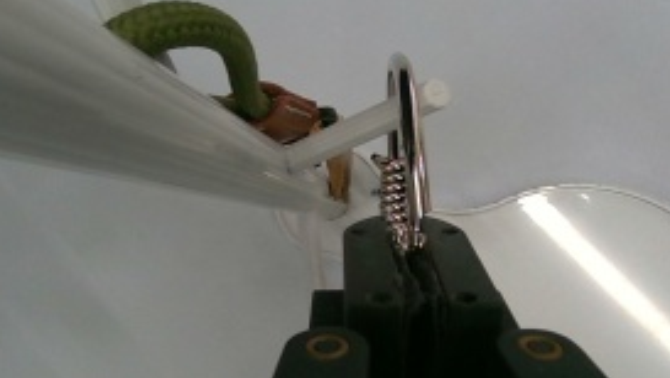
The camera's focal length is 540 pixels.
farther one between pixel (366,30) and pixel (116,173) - Pixel (366,30)
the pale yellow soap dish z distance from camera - No pale yellow soap dish in view
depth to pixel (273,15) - 30.2 cm
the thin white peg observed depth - 11.0 cm
